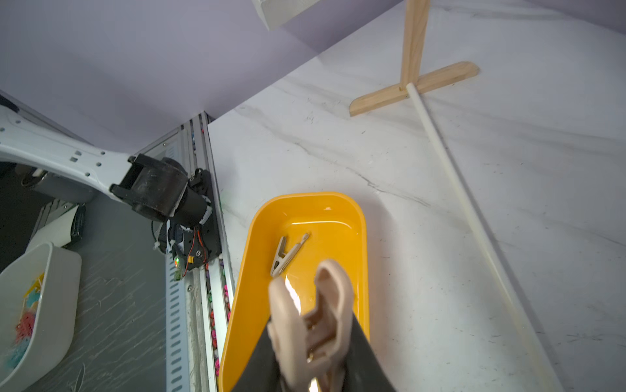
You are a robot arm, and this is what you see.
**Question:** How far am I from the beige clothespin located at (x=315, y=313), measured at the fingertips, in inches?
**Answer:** 0.5 in.

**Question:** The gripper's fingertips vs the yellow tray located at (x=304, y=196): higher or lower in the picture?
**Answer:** Lower.

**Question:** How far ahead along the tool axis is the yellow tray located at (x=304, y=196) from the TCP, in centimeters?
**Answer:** 21.5 cm.

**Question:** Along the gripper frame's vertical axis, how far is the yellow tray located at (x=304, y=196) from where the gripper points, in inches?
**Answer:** Down: 2.3 in.

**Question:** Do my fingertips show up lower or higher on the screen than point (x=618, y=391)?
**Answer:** Higher.

